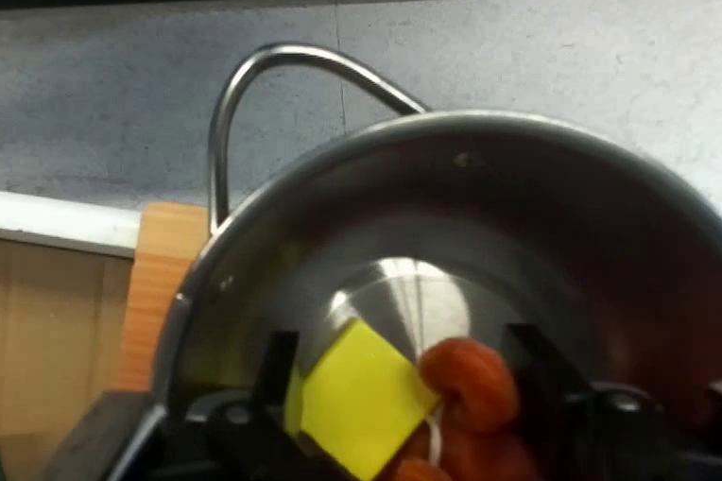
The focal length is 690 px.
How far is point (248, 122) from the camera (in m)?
0.794
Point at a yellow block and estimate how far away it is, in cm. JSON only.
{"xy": [369, 398], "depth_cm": 18.1}
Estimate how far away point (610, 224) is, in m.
0.162
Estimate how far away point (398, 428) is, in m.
0.180
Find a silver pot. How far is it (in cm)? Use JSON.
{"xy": [465, 221], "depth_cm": 17.8}
